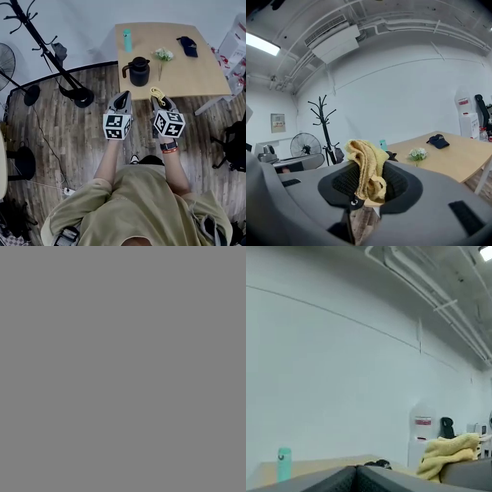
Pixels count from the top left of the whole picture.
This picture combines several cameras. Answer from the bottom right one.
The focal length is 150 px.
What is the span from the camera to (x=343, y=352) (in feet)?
5.210

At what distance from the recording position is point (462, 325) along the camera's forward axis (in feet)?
9.747

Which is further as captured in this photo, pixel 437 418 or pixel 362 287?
pixel 437 418

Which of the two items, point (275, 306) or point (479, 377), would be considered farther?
point (479, 377)

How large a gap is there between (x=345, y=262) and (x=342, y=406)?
1.895 meters

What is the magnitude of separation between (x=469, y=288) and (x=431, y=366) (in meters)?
2.360

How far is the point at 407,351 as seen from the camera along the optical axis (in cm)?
232.0

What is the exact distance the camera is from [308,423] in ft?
3.915

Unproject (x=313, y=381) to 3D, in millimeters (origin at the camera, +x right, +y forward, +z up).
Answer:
(-491, 1311, -107)

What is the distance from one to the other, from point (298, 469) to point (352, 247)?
2844 millimetres

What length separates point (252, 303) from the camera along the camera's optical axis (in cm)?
109.7

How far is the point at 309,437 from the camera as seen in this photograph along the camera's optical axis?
1.165m

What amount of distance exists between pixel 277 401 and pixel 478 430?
3.573m

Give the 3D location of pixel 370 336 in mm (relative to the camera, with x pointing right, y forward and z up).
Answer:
(20, 1886, 405)

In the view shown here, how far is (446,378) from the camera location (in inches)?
120.61

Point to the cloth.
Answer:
(449,456)

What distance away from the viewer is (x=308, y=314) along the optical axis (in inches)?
55.92

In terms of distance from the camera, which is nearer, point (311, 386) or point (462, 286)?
point (311, 386)
